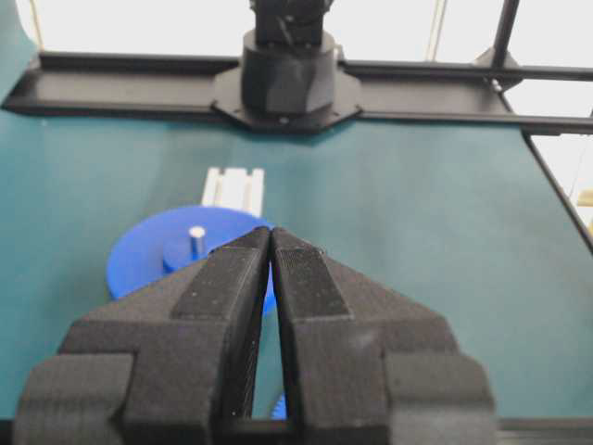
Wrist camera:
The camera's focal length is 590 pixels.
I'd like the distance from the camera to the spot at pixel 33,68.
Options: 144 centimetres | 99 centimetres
99 centimetres
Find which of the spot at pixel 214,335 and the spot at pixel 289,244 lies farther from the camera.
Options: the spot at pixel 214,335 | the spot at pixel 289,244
the spot at pixel 289,244
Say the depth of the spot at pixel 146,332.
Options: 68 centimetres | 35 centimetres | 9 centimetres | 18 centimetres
9 centimetres
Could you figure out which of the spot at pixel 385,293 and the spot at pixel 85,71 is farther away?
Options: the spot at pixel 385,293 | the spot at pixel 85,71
the spot at pixel 85,71
